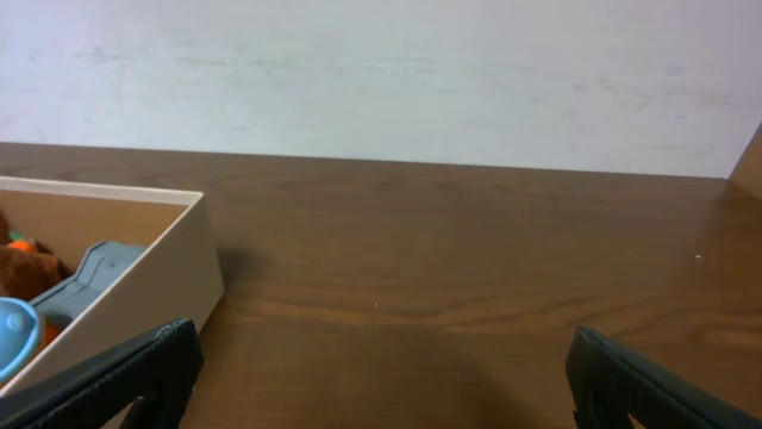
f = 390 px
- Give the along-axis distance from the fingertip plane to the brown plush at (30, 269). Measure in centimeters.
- approx. 16.4 centimeters
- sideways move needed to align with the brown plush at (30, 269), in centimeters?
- left by 25.6 centimeters
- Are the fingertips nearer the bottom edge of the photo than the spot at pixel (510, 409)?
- no
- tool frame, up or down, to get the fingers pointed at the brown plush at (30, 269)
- down
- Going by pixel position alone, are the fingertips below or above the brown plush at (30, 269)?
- below
